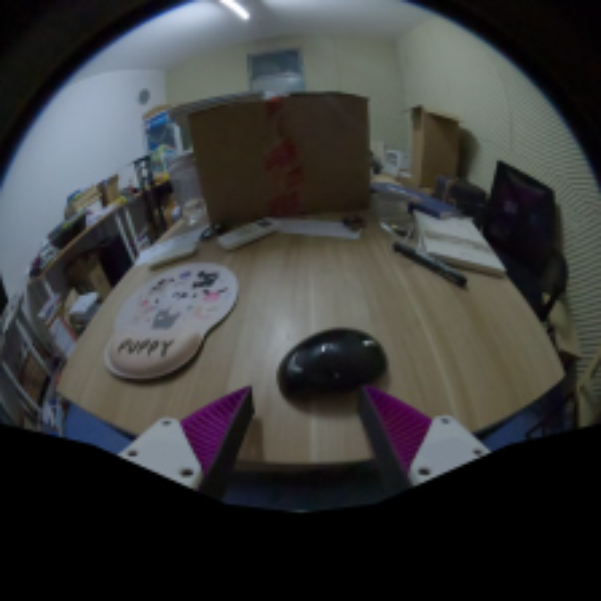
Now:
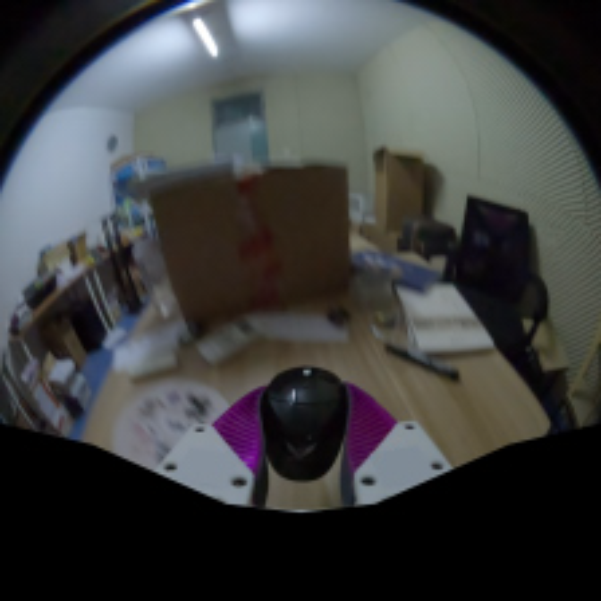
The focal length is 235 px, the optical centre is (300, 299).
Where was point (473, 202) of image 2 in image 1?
[503, 167]
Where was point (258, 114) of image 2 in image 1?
[296, 68]
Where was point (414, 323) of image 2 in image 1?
[425, 234]
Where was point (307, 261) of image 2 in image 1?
[328, 173]
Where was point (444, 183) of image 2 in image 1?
[478, 151]
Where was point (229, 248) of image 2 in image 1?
[256, 155]
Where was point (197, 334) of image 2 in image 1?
[219, 230]
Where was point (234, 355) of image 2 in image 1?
[250, 244]
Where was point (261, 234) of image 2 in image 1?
[286, 145]
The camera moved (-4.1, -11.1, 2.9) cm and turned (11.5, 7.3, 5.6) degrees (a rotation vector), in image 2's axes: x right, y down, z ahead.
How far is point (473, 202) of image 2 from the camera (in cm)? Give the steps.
Same point in image 1: (503, 167)
Lens distortion: too large to triangulate
Depth ≈ 102.0 cm
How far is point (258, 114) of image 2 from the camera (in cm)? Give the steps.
Same point in image 1: (296, 68)
Lens distortion: too large to triangulate
Depth ≈ 277.8 cm
